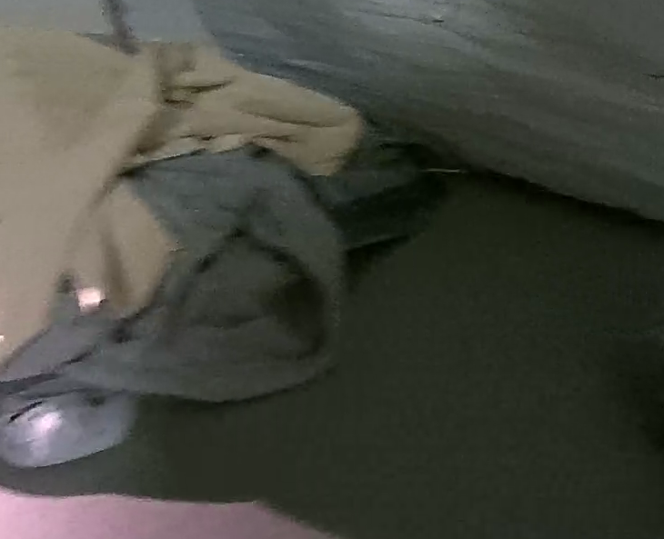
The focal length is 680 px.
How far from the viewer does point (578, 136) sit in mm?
531

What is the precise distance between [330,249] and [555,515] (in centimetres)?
23.3

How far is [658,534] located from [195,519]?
0.269 meters

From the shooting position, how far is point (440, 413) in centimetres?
41.4

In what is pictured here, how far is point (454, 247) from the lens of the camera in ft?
1.833

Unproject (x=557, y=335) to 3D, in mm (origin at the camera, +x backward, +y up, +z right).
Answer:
(-459, -45, 160)

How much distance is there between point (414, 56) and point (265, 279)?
255mm

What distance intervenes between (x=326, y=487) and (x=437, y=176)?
1.141ft

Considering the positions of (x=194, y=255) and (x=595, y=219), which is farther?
(x=595, y=219)

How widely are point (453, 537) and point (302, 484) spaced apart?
9.6 centimetres

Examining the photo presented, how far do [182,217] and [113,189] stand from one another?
49 millimetres

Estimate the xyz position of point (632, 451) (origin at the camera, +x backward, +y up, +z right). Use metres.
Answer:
(-0.369, -0.106, 0.182)

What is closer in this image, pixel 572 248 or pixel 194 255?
pixel 194 255

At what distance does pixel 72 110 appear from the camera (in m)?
0.430

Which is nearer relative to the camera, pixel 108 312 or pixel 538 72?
pixel 108 312

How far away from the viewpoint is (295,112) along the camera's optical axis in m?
0.562

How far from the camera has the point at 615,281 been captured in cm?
50.1

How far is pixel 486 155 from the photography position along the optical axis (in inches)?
23.72

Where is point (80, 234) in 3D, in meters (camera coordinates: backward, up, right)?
(-0.392, 0.027, -0.153)

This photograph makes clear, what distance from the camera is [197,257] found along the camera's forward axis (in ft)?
1.320

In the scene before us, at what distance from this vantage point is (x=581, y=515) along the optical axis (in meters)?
0.337
